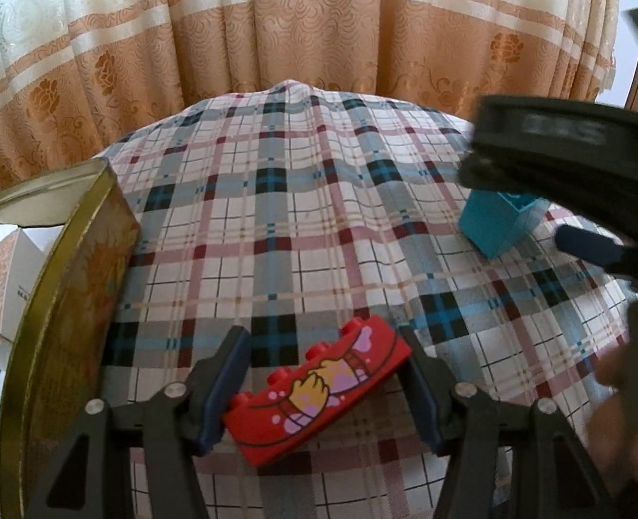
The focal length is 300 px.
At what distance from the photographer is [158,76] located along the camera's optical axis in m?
0.360

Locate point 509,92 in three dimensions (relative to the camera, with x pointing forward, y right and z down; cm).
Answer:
(47.9, 42.9, -37.7)

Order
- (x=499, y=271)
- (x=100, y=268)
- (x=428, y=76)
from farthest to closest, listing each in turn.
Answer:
1. (x=428, y=76)
2. (x=499, y=271)
3. (x=100, y=268)

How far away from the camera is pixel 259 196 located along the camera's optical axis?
0.588 ft

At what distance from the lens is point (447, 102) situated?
508 millimetres

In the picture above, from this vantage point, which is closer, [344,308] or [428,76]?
[344,308]

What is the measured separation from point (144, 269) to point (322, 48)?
404 millimetres

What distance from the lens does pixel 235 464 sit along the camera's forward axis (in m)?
0.090

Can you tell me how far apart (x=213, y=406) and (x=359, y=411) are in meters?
0.059

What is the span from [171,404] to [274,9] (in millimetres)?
460

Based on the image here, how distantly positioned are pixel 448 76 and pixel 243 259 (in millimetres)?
570

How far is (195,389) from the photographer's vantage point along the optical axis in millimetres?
76

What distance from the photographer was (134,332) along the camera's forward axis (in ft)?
0.403

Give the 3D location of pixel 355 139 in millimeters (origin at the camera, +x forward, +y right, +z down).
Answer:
(216, 28, -94)

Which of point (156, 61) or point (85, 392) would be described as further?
point (156, 61)

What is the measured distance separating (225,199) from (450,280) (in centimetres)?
14.2

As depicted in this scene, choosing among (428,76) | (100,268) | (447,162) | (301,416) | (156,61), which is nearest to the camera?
(301,416)

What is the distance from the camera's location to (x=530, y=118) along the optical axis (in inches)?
2.49

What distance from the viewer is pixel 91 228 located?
10.7 cm

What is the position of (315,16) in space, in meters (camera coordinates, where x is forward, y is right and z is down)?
(0.319, -0.005, -0.355)

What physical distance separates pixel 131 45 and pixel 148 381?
1.768ft

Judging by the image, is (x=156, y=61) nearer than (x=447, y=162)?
No

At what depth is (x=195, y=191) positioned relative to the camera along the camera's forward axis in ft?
0.600
